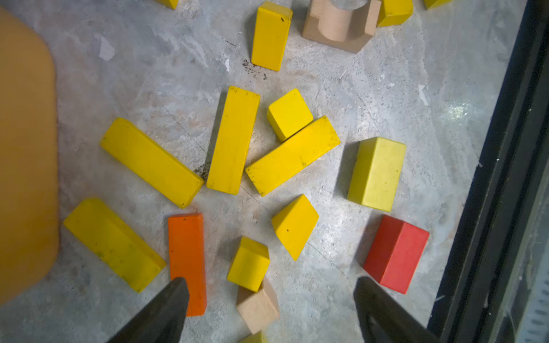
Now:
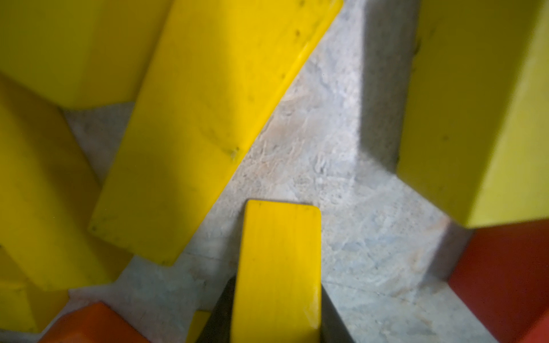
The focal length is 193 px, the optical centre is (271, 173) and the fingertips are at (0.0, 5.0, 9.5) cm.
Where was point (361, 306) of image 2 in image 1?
[322, 269]
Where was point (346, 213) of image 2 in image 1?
[326, 209]
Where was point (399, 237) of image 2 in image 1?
[344, 230]
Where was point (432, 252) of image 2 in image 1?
[357, 244]
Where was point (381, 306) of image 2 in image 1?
[331, 274]
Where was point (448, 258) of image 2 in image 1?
[363, 251]
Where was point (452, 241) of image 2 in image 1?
[365, 241]
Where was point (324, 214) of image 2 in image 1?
[318, 206]
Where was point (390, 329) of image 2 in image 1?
[333, 295]
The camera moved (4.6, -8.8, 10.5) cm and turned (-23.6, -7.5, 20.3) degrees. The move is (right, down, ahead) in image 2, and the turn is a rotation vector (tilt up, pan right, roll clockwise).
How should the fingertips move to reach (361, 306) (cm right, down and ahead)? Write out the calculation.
Match in image 1: (322, 269)
Lens distortion: small
Without the rotation = (322, 269) rotated by (23.6, 7.5, -20.3) degrees = (360, 160)
Shift in y = 160 - 306 = -146 px
Pixels from centre = 160 - 173 = -13 px
Depth = (focal length × move down - pixels from centre × move ahead) / shift = (193 × (-8.8) - (-13) × 10.5) / (-146) = (-1698.4 - (-136.5)) / (-146) = -1561.9 / (-146) = 10.7 cm
Right of the camera ≈ 5.0 cm
Down from the camera ≈ 6.9 cm
From the fingertips = (right, down, depth) - fingertips = (5.0, 6.9, 10.7) - (0.0, 5.0, 9.5) = (5.0, 1.9, 1.2) cm
Would the fingertips close on that exact spot? no
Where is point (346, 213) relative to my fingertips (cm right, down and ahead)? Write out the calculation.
Match in image 1: (326, 209)
Lens distortion: small
Without the rotation = (326, 209) rotated by (23.6, 7.5, -20.3) degrees = (352, 101)
Shift in y = 101 - 213 = -112 px
Pixels from centre = 101 - 173 = -72 px
Depth = (focal length × move down - pixels from centre × move ahead) / shift = (193 × (-8.8) - (-72) × 10.5) / (-112) = (-1698.4 - (-756)) / (-112) = -942.4 / (-112) = 8.4 cm
Right of the camera = (x - centre x) × depth / focal length = (346 - 271) × 8.4 / 193 = 3.3 cm
Down from the camera = (y - centre y) × depth / focal length = (213 - 173) × 8.4 / 193 = 1.7 cm
From the fingertips = (right, down, depth) - fingertips = (3.3, 1.7, 8.4) - (0.0, 5.0, 9.5) = (3.3, -3.3, -1.1) cm
Would the fingertips close on that exact spot? no
